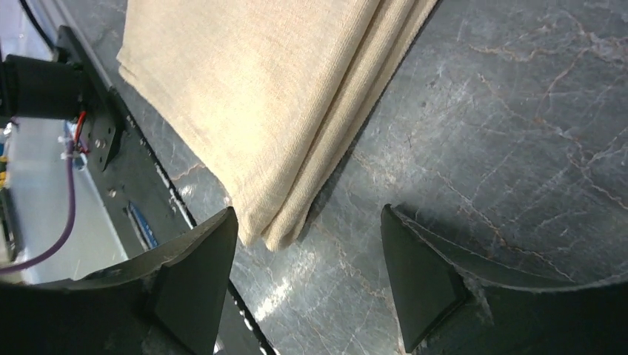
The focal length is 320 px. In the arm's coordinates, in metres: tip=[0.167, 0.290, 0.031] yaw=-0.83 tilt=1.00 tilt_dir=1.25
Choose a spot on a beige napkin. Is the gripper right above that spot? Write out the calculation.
Beige napkin: at (260, 73)
Going straight down, the gripper lands at: (338, 207)
Offset right in the image ≈ -0.056 m
Offset up in the image ≈ 0.078 m
Image right, in the arm's axes = (cos(yaw), sin(yaw)) = (cos(-0.83), sin(-0.83)) = (0.675, -0.738)
Image up, in the arm's axes = (-sin(yaw), cos(yaw)) = (0.738, 0.675)
Move = offset right × image right + offset up × image up = -0.056 × (0.675, -0.738) + 0.078 × (0.738, 0.675) = (0.020, 0.094) m
Target = tip + move = (0.167, 0.290) + (0.020, 0.094) = (0.187, 0.384) m
Length of the move = √(0.020² + 0.094²) = 0.096 m
Lined up (within 0.02 m)? 0.096 ≥ 0.02, so no
